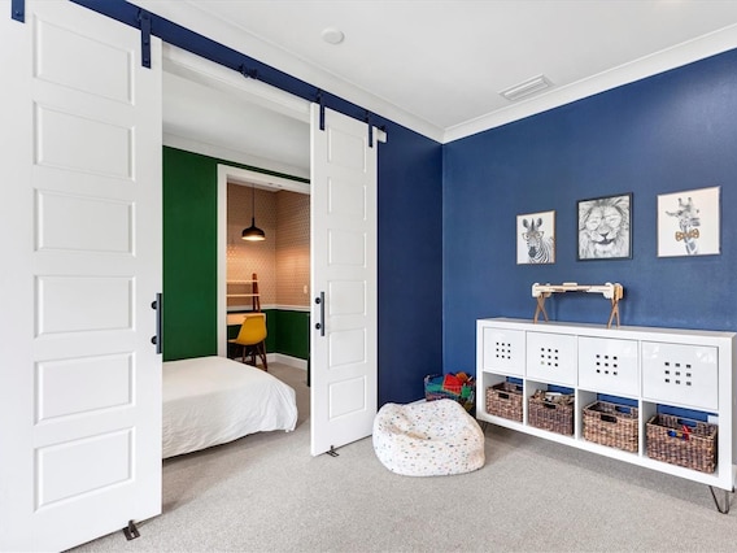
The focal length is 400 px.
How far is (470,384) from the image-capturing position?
360 cm

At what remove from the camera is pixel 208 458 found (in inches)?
114

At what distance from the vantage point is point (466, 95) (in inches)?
131

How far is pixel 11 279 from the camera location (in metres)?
1.72

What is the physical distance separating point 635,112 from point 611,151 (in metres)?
0.28

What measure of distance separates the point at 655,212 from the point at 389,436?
237 centimetres

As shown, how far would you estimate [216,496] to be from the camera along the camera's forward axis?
235 centimetres

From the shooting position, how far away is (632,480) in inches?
97.9

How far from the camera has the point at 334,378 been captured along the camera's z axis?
3.01 metres

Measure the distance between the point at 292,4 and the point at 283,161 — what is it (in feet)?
8.95

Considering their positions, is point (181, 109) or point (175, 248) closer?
point (181, 109)

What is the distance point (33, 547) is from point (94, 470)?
34 cm

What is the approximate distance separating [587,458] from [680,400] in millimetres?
810

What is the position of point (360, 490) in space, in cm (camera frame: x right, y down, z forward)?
(-5, 127, 240)

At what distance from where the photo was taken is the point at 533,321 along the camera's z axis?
3210 mm

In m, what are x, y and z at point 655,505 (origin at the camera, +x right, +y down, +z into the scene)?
(1.58, 1.26, 2.20)

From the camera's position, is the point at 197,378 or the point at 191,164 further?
the point at 191,164

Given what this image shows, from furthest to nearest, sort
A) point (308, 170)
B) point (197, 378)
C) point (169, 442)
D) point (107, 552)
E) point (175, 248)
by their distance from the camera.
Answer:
point (308, 170) → point (175, 248) → point (197, 378) → point (169, 442) → point (107, 552)

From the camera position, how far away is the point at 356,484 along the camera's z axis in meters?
2.46

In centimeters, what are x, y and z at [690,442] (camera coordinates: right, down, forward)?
(182, 93, 226)

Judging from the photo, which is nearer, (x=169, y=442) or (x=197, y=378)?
(x=169, y=442)

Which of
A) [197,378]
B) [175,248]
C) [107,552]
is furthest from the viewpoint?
[175,248]

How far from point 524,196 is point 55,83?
10.6ft
